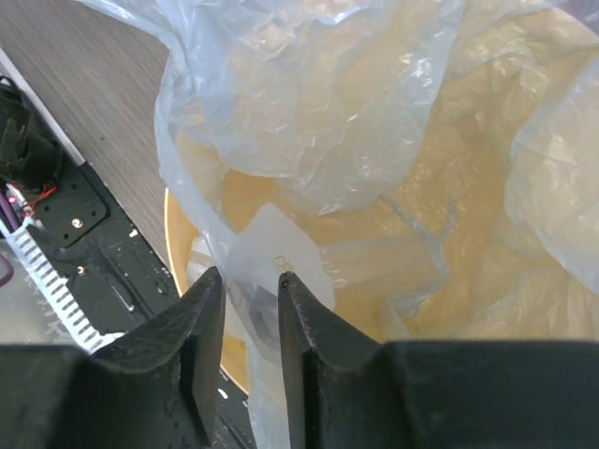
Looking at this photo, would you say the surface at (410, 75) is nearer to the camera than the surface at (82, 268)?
Yes.
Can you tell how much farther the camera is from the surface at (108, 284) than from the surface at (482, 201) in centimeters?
9.3 cm.
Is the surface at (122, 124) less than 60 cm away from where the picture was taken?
Yes.
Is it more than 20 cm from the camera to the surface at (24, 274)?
Yes.
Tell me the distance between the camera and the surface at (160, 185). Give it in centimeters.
44.3 cm.
